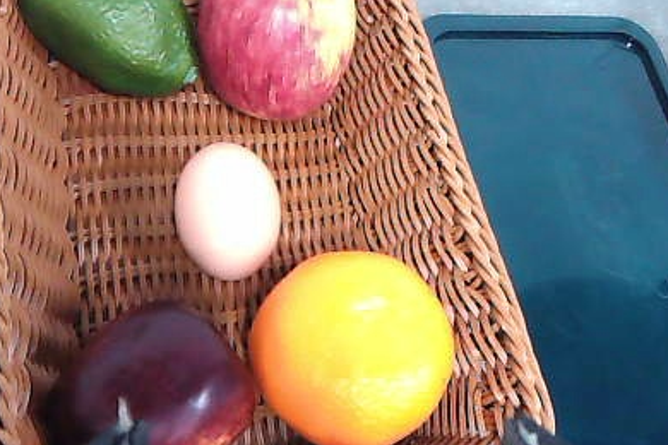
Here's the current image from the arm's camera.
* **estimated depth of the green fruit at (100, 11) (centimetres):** 32.1
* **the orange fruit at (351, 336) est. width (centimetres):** 7.2
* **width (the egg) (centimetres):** 4.2
